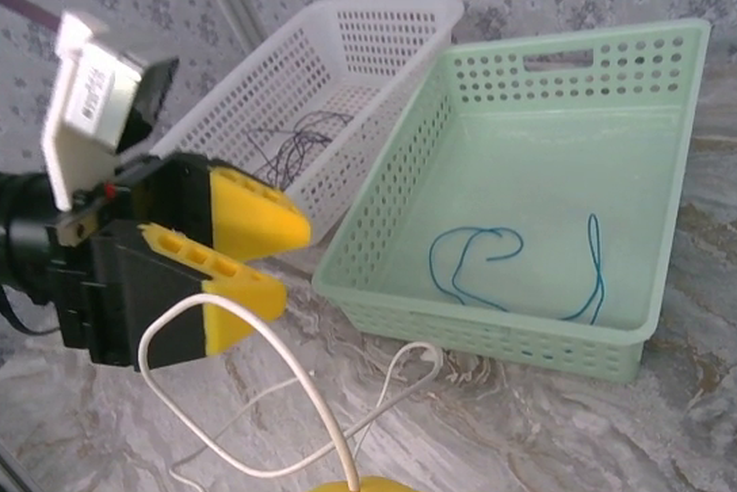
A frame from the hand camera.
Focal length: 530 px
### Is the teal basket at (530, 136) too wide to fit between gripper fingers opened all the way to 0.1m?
Yep.

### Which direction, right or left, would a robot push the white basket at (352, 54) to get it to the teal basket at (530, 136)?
Right.

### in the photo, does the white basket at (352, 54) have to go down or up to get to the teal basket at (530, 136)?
Down.

